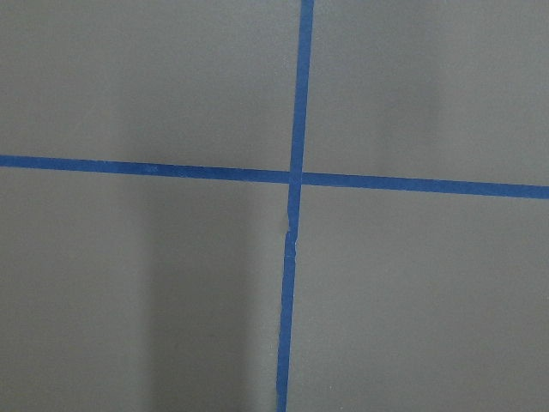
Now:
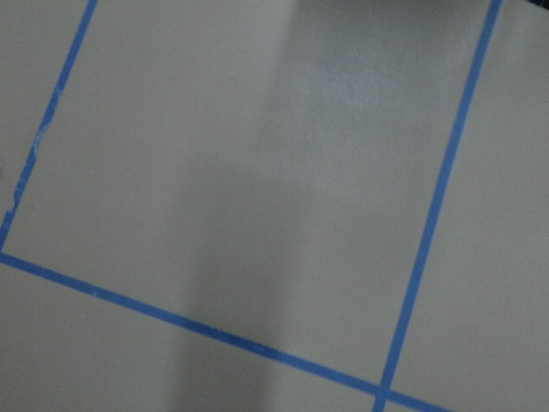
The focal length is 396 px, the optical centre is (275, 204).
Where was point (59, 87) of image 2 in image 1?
out of view
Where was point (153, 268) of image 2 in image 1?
[16, 117]
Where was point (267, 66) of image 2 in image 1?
out of view
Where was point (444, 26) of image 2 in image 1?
out of view
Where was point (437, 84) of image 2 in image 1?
out of view
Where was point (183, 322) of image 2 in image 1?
[65, 167]
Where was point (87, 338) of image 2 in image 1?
out of view
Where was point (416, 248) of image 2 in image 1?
[300, 12]
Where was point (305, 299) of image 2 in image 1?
[190, 106]
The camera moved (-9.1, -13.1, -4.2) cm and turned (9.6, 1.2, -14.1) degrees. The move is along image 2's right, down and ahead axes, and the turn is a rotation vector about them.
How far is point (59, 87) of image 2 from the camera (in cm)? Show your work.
Same point in image 1: out of view, so can't triangulate
Estimated depth ≈ 41.1 cm
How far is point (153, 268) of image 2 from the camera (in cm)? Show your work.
Same point in image 1: (16, 117)
Lens distortion: small
Corrected for the turn = (16, 117) rotated by (-9.6, -1.2, 14.1) degrees = (34, 124)
Disparity in y = 124 - 268 = -144 px
Pixels from centre = 124 - 204 = -80 px
Depth = (focal length × move down - pixels from centre × move ahead) / disparity = (396 × (-13.1) - (-80) × (-4.2)) / (-144) = (-5187.6 - 336) / (-144) = -5523.6 / (-144) = 38.4 cm
